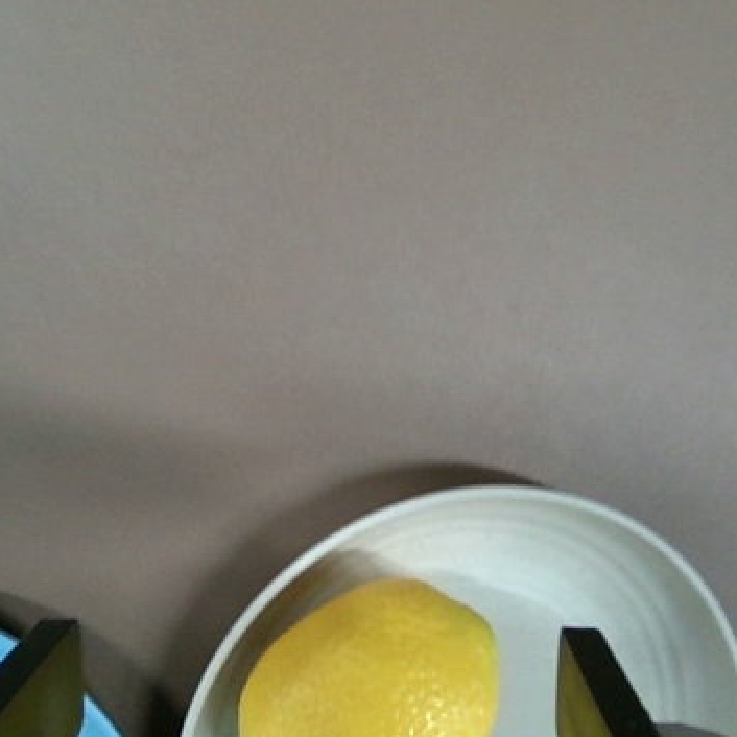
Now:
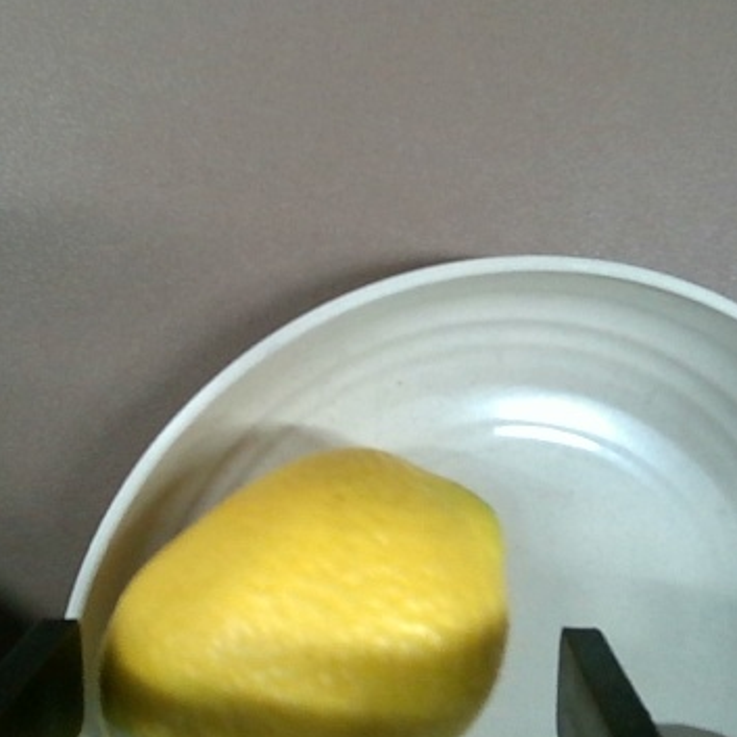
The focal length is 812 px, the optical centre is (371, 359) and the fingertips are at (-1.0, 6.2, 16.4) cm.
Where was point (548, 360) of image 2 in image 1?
[520, 540]
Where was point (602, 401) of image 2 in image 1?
[551, 570]
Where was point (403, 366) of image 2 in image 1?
[426, 536]
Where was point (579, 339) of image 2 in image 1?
[542, 531]
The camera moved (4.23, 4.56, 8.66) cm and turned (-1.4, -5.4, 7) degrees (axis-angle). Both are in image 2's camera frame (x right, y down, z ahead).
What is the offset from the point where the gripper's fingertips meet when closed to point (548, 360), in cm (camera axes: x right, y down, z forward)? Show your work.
In image 1: (520, 540)
Lens distortion: small
Corrected for the turn = (520, 540) rotated by (1.4, 5.4, -7) degrees = (620, 499)
Disparity in y = 499 − 360 = 139 px
Pixels from centre = 499 − 359 = 140 px
Depth = (focal length × move down − pixels from centre × move ahead) ÷ disparity = (812 × 4.56 − 140 × 8.66) ÷ 139 = (3702.72 − 1212.4) ÷ 139 = 2490.32 ÷ 139 = 17.9 cm
Right of the camera = (x − centre x) × depth ÷ focal length = (548 − 371) × 17.9 ÷ 812 = 3.9 cm
Down from the camera = (y − centre y) × depth ÷ focal length = (360 − 359) × 17.9 ÷ 812 = 0.0 cm
From the fingertips = (right, down, depth) − fingertips = (3.9, 0.0, 17.9) − (-1.0, 6.2, 16.4) = (4.9, -6.2, 1.5) cm
Between the fingers? no
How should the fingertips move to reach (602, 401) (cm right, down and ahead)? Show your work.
In image 1: (551, 570)
Lens distortion: small
Corrected for the turn = (551, 570) rotated by (1.4, 5.4, -7) degrees = (656, 526)
Disparity in y = 526 − 401 = 125 px
Pixels from centre = 526 − 359 = 167 px
Depth = (focal length × move down − pixels from centre × move ahead) ÷ disparity = (812 × 4.56 − 167 × 8.66) ÷ 125 = (3702.72 − 1446.22) ÷ 125 = 2256.5 ÷ 125 = 18.1 cm
Right of the camera = (x − centre x) × depth ÷ focal length = (602 − 371) × 18.1 ÷ 812 = 5.1 cm
Down from the camera = (y − centre y) × depth ÷ focal length = (401 − 359) × 18.1 ÷ 812 = 0.9 cm
From the fingertips = (right, down, depth) − fingertips = (5.1, 0.9, 18.1) − (-1.0, 6.2, 16.4) = (6.1, -5.3, 1.7) cm
Between the fingers? no
